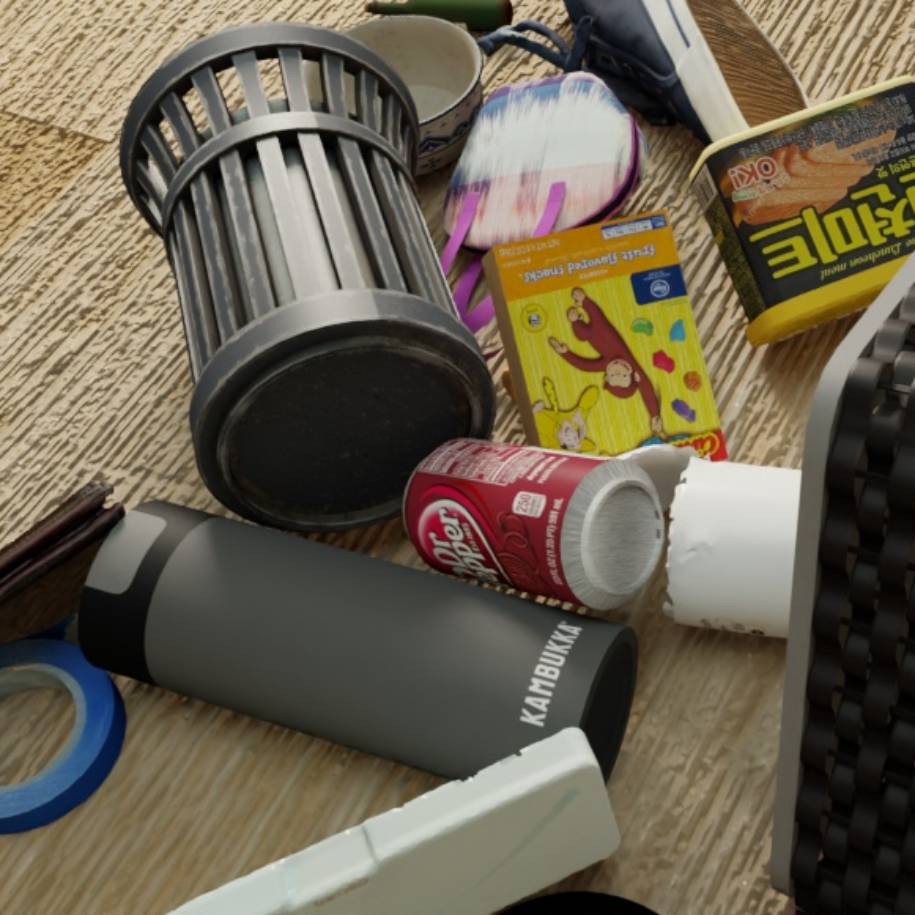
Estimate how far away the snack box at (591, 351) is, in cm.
71.3
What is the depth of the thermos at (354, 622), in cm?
64.2
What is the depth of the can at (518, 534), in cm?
63.5
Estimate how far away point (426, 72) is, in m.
0.877
